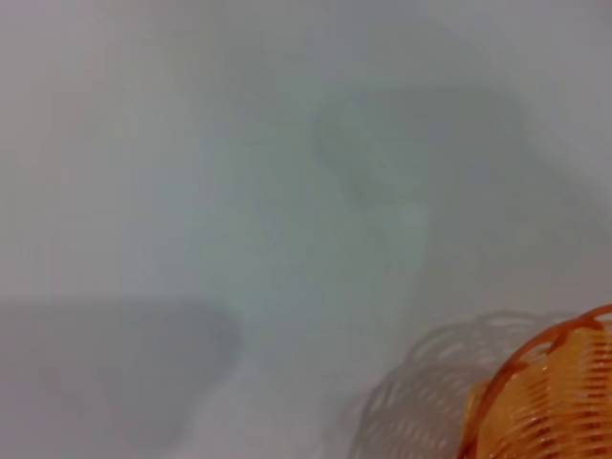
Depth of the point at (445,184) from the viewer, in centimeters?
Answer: roughly 26 cm
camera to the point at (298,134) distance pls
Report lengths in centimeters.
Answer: roughly 25 cm
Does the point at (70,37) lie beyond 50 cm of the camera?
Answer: no
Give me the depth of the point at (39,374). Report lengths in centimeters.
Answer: roughly 19 cm
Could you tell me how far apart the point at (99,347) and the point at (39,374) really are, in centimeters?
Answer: roughly 2 cm
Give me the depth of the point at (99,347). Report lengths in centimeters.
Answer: roughly 20 cm
